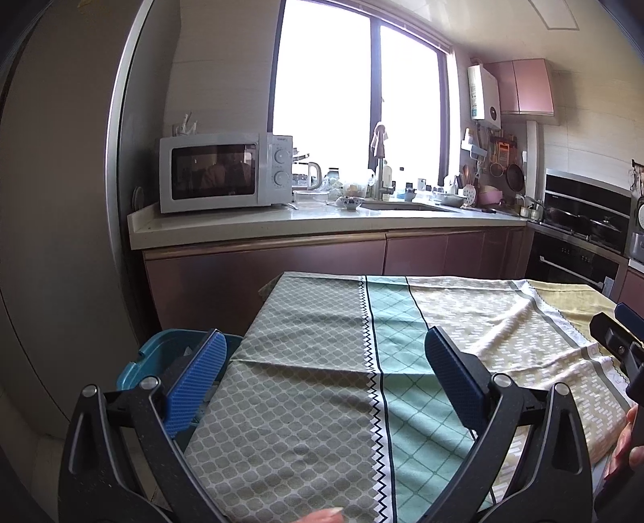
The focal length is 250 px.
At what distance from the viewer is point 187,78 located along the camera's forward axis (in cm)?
78.8

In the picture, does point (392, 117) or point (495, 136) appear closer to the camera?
point (392, 117)

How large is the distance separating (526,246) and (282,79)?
76.71 inches

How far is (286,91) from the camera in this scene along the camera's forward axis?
1.134 m

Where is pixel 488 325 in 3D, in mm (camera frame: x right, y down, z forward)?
(272, 109, 338)

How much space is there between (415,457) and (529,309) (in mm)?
402

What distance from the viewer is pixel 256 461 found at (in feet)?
0.470

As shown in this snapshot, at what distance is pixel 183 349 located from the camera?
37.1 centimetres

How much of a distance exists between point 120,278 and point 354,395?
0.548m

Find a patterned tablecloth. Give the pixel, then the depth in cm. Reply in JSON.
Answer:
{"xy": [314, 362], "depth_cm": 26.7}

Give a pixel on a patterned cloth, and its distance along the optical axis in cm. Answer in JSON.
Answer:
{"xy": [322, 381], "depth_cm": 23.7}

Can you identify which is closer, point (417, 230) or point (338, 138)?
point (417, 230)

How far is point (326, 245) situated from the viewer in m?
0.712

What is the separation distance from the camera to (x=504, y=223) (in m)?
1.194

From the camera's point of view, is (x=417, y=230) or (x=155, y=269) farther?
(x=417, y=230)

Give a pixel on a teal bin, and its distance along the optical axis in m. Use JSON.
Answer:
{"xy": [160, 357], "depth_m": 0.339}

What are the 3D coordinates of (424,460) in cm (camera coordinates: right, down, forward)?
(8.2, 16.8, 14.3)

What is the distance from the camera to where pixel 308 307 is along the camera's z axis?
38.2 centimetres

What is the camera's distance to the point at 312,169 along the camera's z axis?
3.714ft

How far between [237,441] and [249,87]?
1.300 m
